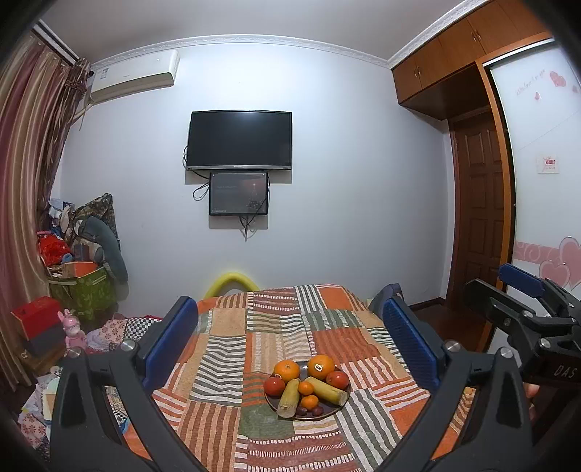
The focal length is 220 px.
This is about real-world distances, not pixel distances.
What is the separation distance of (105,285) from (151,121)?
1.270 m

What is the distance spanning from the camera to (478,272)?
154.6 centimetres

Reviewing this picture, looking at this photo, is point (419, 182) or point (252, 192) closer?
point (252, 192)

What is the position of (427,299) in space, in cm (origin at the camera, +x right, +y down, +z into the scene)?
(145.9, 70.0, 199.7)

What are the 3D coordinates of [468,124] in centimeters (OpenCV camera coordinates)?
(174.8, -108.6, 148.4)

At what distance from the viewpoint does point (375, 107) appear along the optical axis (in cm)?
165.8

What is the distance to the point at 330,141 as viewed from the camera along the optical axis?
160.5cm

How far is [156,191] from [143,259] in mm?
510

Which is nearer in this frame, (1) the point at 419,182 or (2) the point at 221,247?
(2) the point at 221,247

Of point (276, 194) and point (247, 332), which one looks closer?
point (247, 332)

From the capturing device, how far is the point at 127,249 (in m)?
1.355

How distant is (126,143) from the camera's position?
1.271m

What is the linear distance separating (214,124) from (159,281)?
1.206m

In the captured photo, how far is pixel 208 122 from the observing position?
4.386 feet

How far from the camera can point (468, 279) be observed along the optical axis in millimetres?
1668

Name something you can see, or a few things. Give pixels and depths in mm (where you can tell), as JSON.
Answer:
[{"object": "patchwork striped cloth", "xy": [232, 367], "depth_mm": 520}, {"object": "green box", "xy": [84, 291]}, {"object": "yellow curved bar", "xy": [232, 281], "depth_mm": 1533}, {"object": "television", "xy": [240, 140], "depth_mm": 1397}, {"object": "wooden door", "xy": [479, 218], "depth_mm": 1535}, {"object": "dark round plate", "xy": [329, 412], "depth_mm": 343}]

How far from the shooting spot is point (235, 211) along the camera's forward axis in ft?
4.711

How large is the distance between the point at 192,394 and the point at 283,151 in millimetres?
1453
